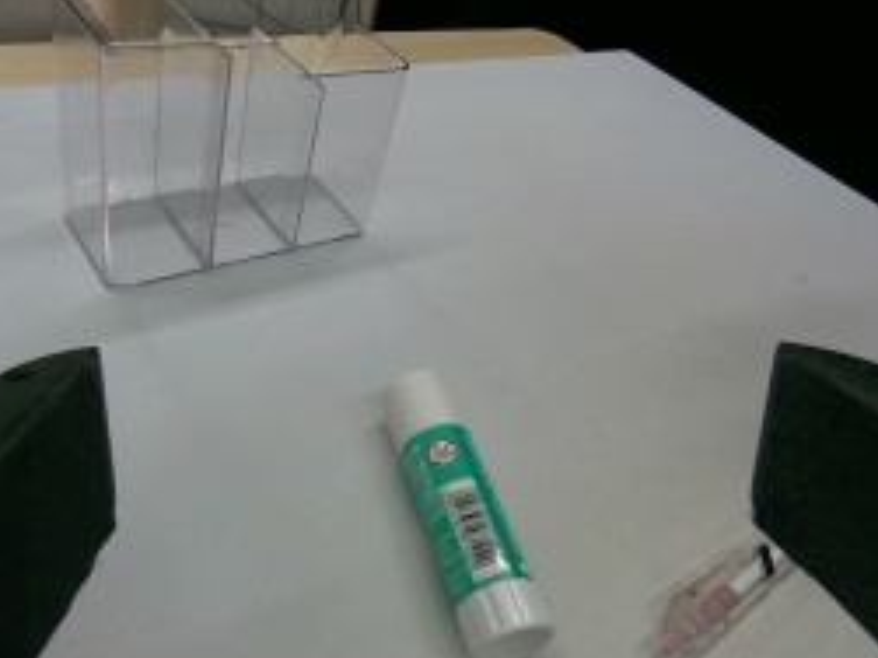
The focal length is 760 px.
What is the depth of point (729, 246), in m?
0.440
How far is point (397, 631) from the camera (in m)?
0.219
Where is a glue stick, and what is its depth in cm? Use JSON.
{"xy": [494, 600], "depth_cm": 20.8}
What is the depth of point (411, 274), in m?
0.351
